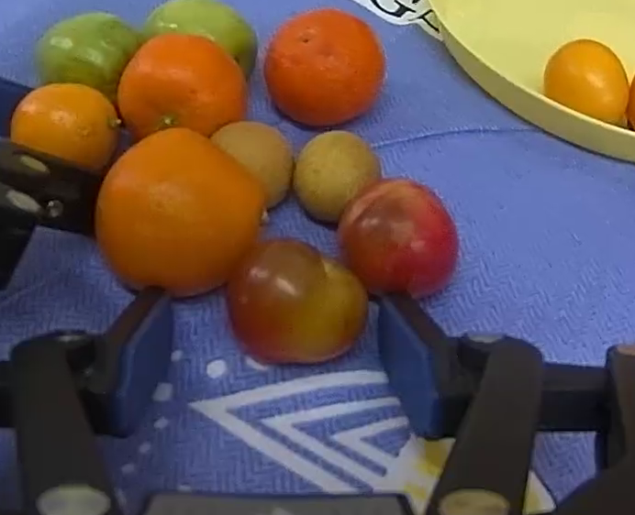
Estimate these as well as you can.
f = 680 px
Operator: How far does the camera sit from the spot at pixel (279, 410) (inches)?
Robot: 6 in
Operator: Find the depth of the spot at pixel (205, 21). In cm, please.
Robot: 22 cm
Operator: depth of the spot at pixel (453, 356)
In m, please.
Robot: 0.10 m
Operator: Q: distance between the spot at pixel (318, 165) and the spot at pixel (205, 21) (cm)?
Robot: 8 cm
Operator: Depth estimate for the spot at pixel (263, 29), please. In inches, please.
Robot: 11 in
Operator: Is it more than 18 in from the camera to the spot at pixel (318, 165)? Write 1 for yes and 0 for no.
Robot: 0
